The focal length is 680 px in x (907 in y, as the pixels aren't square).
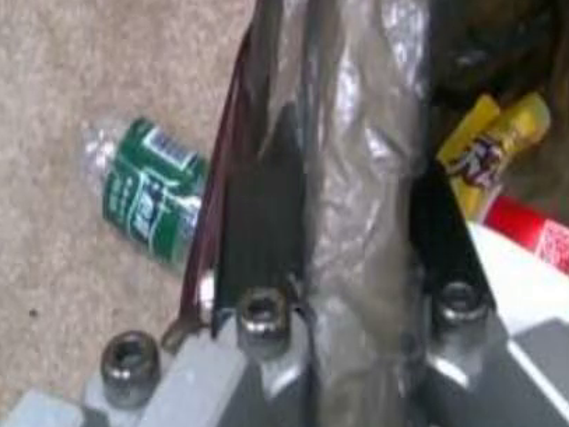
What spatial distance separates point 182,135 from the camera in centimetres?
51.1

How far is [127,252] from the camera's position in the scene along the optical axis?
46.7 centimetres

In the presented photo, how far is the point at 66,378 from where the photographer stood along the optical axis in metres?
0.425

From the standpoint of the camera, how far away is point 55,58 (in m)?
0.529

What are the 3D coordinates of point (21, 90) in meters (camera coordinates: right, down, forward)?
(-0.202, -0.071, 0.514)

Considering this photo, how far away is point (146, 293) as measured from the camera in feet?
1.490

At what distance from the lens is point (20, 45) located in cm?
53.1

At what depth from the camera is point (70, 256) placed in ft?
1.503

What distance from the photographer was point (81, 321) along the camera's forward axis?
0.441 m

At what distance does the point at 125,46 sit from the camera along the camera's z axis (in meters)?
0.540
